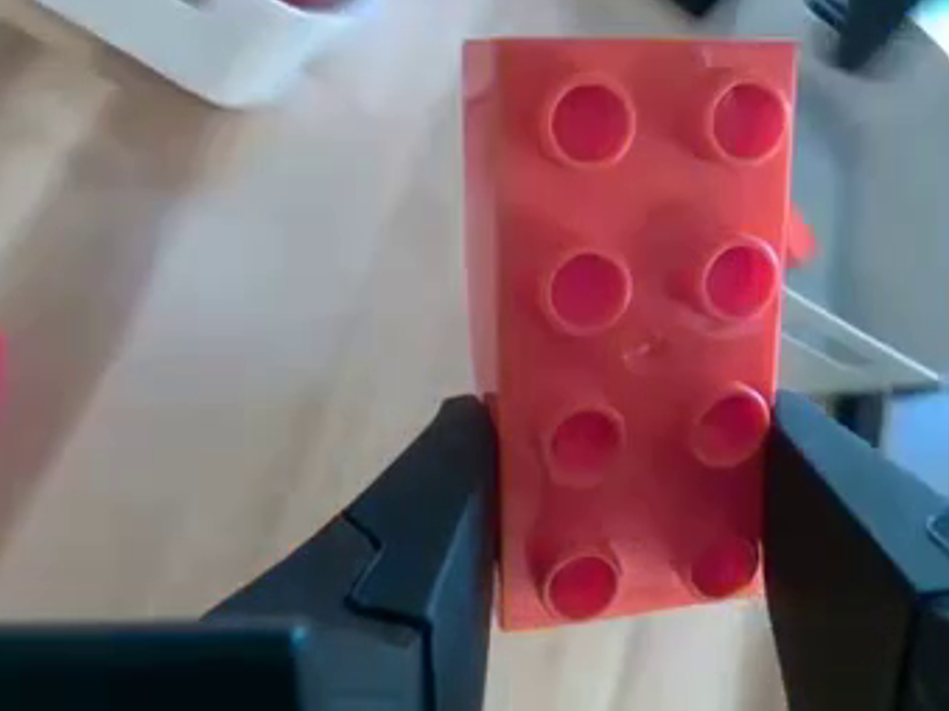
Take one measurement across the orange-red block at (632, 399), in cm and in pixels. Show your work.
Physical span ≈ 6.1 cm
Opposite edges: (632, 40), (632, 614)
Span in the image = 614 - 40 = 574 px
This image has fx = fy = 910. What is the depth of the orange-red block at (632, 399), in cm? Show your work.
Distance = focal length × physical span / span in the image = 910 × 6.1 / 574 = 9.7 cm
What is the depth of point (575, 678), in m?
0.345
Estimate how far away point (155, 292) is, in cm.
30.1
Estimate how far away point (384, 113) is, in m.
0.373
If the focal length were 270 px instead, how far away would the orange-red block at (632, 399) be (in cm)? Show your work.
Distance = focal length × physical span / span in the image = 270 × 6.1 / 574 = 2.9 cm
